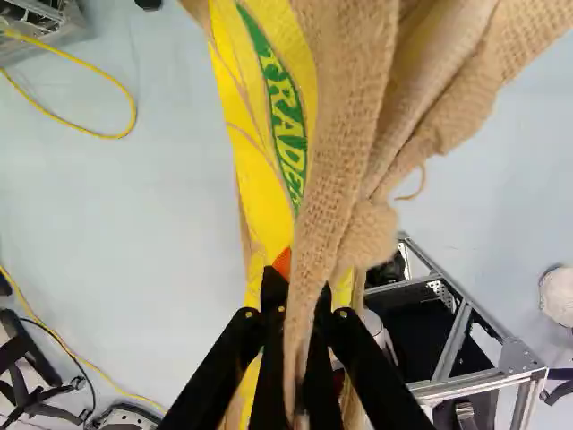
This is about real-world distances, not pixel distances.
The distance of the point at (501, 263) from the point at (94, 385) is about 224 cm.
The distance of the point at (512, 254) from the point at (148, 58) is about 146 cm.
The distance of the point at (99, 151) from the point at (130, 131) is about 15 cm.
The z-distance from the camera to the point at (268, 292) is 14 cm.
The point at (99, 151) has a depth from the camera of 74 cm.
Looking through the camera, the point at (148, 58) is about 63 cm away.
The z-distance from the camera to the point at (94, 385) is 124 cm.
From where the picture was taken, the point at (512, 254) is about 83 cm away.
